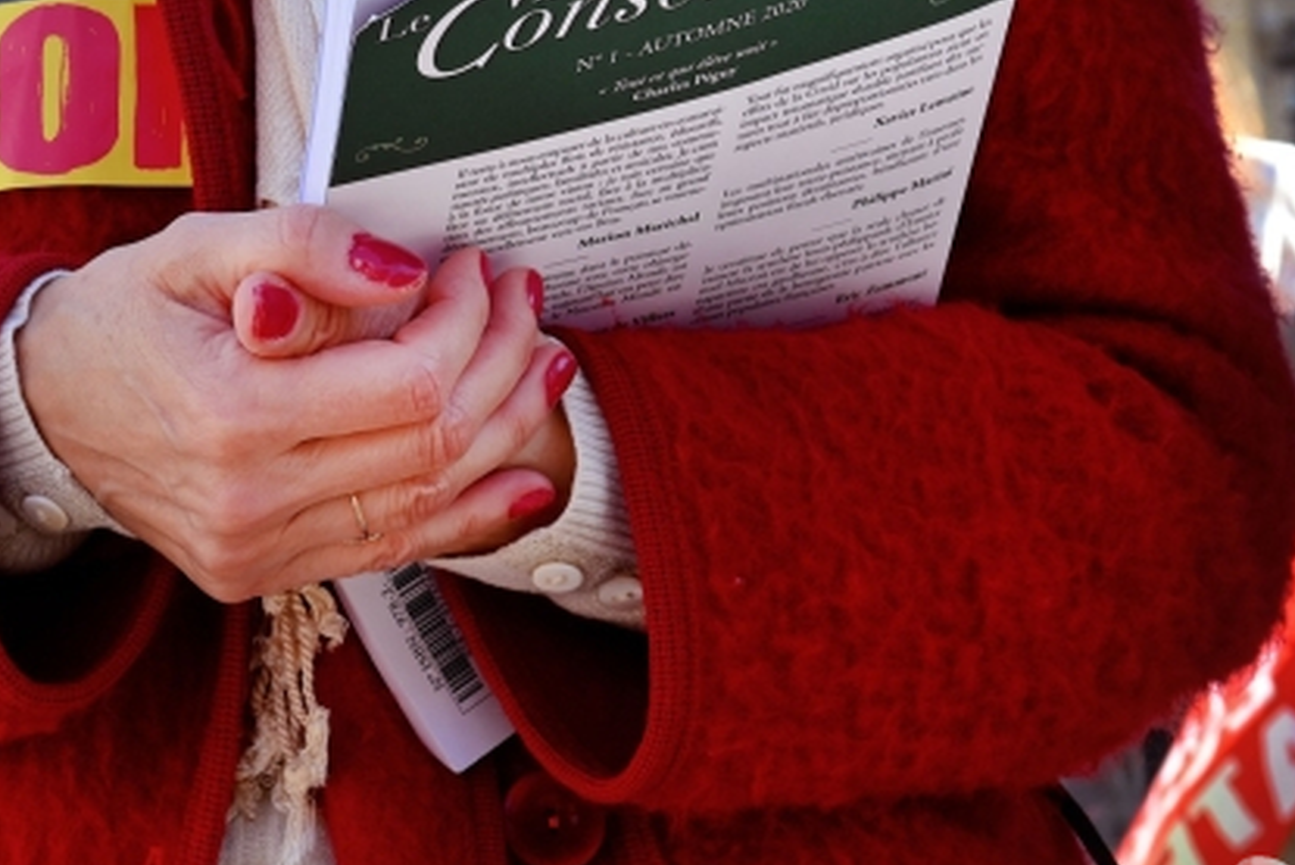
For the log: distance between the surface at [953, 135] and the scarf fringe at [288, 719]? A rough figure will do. 23 centimetres
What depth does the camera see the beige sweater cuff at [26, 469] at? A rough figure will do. 85 centimetres
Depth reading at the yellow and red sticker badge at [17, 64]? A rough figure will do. 91 centimetres
